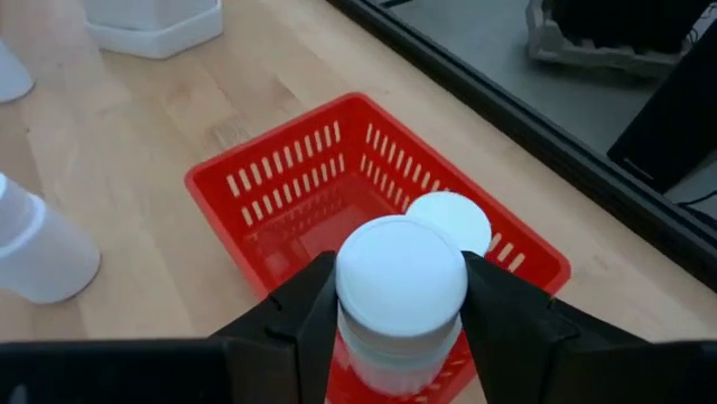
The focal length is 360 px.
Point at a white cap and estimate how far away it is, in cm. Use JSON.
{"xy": [444, 208], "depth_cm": 15.3}
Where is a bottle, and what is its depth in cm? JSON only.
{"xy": [48, 253], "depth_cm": 17.4}
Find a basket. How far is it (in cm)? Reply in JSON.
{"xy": [334, 172], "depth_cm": 24.1}
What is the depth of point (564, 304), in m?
0.070
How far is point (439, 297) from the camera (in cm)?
8.9
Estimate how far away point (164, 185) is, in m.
0.247
